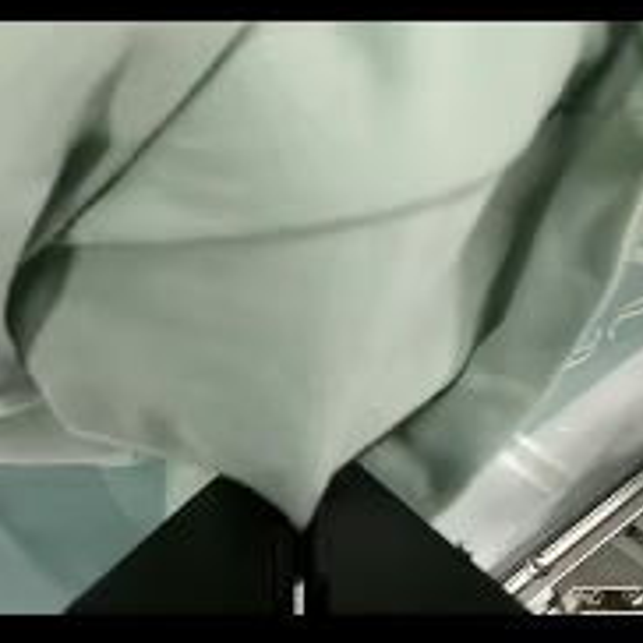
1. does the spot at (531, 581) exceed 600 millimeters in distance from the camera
No.
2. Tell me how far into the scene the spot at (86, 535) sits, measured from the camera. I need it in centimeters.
About 23.8 centimeters.
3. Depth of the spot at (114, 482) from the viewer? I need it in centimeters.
About 23.7 centimeters.
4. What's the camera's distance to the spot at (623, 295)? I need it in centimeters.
About 30.2 centimeters.
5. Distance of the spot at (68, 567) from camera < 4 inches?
No.
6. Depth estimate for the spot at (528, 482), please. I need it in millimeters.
About 312 millimeters.
